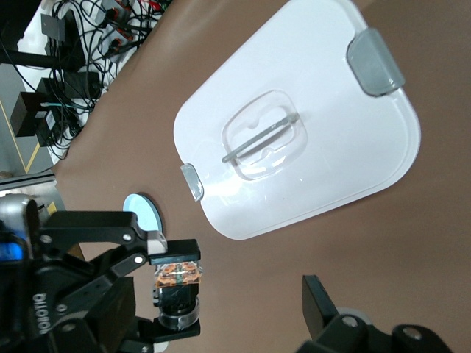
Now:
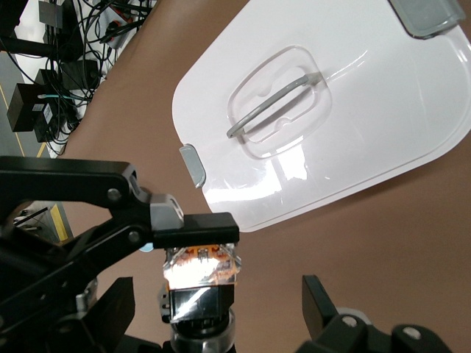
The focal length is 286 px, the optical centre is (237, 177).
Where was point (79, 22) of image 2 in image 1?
[81, 35]
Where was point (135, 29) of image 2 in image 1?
[135, 47]
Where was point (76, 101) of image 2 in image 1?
[79, 110]
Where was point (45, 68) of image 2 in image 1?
[48, 77]
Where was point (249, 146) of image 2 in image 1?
[241, 168]
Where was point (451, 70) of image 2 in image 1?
[394, 122]
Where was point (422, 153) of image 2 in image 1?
[376, 183]
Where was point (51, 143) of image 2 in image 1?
[53, 147]
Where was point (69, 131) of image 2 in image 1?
[71, 137]
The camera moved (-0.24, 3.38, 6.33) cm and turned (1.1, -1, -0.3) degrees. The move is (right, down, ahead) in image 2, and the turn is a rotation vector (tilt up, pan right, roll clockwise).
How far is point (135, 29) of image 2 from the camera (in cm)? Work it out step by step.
Same point in image 1: (135, 47)
Lens distortion: small
Without the rotation = (135, 47) rotated by (-1.1, 1, 0.3) degrees = (142, 54)
Shift in y = 54 − 29 = 25 px
Pixels from centre = 54 − 177 = -123 px
Depth = (focal length × move down − pixels from centre × move ahead) ÷ shift = (286 × 3.38 − (-123) × 6.33) ÷ 25 = (966.68 − (-778.59)) ÷ 25 = 1745.27 ÷ 25 = 69.8 cm
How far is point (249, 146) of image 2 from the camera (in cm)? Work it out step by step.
Same point in image 1: (241, 168)
Lens distortion: small
Without the rotation = (241, 168) rotated by (-1.1, 1, 0.3) degrees = (246, 174)
Shift in y = 174 − 146 = 28 px
Pixels from centre = 174 − 177 = -3 px
Depth = (focal length × move down − pixels from centre × move ahead) ÷ shift = (286 × 3.38 − (-3) × 6.33) ÷ 28 = (966.68 − (-18.99)) ÷ 28 = 985.67 ÷ 28 = 35.2 cm
